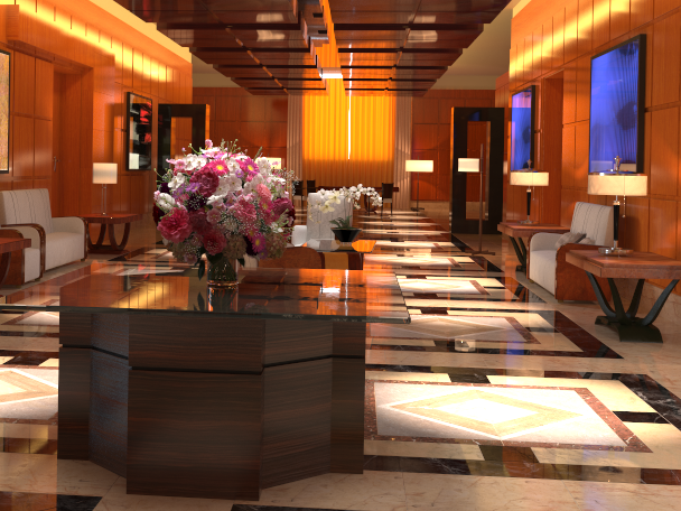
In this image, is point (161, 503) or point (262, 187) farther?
point (262, 187)

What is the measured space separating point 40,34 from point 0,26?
1.05 metres

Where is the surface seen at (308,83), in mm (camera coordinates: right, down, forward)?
(-770, -4165, 23846)

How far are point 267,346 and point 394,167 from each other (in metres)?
27.4

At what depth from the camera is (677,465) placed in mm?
4592

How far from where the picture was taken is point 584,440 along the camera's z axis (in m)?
4.93

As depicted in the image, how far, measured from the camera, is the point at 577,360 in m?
6.98

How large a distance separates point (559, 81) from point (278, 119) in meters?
17.3

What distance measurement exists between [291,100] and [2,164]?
2010 centimetres

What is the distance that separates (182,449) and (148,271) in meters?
1.29

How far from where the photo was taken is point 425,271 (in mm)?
12487

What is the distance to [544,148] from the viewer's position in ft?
48.8

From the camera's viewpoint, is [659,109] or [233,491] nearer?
[233,491]

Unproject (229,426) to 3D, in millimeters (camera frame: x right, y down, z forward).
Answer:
(-431, 654, 3853)

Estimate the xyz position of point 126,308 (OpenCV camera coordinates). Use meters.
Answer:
(-0.80, 0.20, 3.67)

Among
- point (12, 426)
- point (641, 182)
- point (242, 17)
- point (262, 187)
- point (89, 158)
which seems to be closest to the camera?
point (262, 187)

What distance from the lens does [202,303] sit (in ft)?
12.7

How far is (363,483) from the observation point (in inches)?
163

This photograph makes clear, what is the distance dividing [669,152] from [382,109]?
22.6 metres

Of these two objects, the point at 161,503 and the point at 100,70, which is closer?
the point at 161,503

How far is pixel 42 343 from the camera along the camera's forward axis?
6922mm

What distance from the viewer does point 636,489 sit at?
4236 millimetres

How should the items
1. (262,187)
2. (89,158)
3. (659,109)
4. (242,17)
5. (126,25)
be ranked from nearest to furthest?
(262,187), (659,109), (242,17), (89,158), (126,25)
